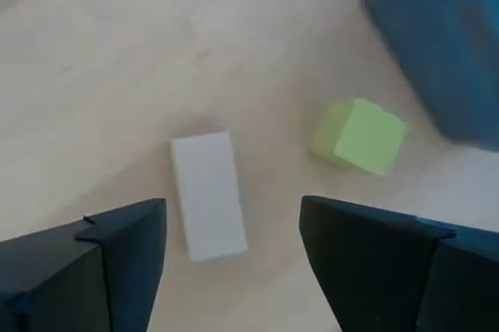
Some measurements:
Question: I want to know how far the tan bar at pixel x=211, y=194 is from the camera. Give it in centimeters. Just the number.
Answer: 19.2

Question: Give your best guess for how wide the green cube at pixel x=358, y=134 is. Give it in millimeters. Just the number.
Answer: 39

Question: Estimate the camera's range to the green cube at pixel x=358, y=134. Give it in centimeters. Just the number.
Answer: 18.5

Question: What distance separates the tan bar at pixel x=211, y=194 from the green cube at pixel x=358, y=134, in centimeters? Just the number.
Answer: 7.6

